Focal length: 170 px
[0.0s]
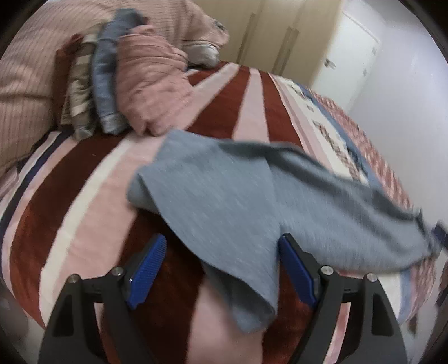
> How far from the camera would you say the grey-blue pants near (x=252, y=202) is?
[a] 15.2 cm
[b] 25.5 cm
[a] 15.2 cm
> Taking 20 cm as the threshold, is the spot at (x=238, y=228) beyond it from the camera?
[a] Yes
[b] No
[b] No
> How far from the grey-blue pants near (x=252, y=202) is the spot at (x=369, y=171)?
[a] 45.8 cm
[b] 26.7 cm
[a] 45.8 cm
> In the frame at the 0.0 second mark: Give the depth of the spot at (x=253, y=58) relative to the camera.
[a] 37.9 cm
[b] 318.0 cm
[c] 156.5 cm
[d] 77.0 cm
[c] 156.5 cm
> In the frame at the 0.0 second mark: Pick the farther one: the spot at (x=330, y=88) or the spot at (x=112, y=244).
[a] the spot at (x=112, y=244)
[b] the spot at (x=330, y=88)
[b] the spot at (x=330, y=88)
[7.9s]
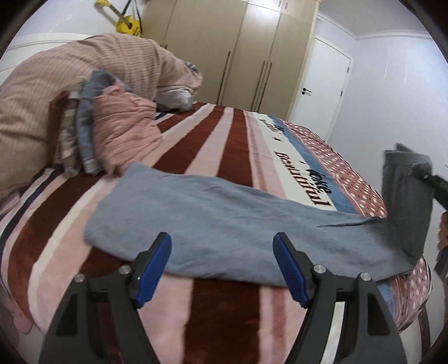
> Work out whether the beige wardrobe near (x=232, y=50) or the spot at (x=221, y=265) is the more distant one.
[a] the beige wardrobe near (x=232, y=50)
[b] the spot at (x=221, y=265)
[a] the beige wardrobe near (x=232, y=50)
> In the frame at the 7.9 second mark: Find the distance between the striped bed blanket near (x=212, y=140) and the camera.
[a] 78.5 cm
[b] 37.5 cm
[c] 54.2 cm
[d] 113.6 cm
[c] 54.2 cm
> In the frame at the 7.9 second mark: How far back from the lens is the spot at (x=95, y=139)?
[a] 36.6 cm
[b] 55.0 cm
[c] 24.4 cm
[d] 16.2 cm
[c] 24.4 cm
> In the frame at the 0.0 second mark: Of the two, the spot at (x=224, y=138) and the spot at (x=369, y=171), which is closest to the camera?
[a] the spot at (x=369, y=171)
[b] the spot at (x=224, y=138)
[b] the spot at (x=224, y=138)
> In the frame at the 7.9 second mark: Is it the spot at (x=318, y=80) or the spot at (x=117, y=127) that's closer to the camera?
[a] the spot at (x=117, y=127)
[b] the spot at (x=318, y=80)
[a] the spot at (x=117, y=127)
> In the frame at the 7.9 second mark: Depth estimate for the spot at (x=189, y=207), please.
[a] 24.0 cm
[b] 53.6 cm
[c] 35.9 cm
[a] 24.0 cm
